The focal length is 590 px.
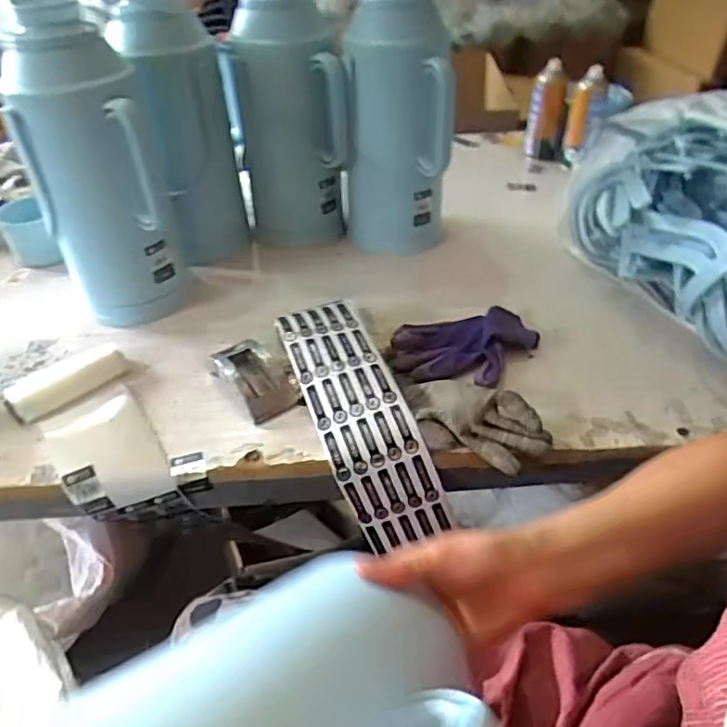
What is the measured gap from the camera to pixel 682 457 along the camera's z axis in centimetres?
47.5

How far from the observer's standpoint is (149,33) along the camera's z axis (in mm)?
725

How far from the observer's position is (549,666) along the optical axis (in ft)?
1.653

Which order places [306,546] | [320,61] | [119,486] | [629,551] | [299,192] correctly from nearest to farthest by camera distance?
[629,551], [119,486], [320,61], [299,192], [306,546]

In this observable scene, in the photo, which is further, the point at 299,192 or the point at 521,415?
the point at 299,192

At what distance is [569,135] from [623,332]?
53.1 cm

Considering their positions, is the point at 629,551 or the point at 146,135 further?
the point at 146,135

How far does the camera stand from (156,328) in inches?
31.22

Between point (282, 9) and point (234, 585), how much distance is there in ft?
2.258

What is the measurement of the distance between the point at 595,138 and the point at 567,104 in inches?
14.52

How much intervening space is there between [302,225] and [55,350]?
40.4 cm

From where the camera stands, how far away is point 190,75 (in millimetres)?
784

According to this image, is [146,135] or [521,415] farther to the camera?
[146,135]

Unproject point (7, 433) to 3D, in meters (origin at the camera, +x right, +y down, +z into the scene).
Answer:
(-0.383, 0.075, 0.639)

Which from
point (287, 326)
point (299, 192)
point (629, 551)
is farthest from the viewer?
point (299, 192)

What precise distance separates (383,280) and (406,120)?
8.86 inches

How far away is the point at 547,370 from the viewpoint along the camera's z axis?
706mm

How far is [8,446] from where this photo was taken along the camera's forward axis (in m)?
0.627

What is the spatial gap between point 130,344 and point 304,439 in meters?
0.285

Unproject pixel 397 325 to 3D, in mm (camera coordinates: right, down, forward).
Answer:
(44, -50, 766)

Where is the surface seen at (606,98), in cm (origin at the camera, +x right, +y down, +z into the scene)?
(44.8, -48.7, 109.1)

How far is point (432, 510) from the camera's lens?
2.033 ft

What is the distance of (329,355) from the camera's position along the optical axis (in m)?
0.660
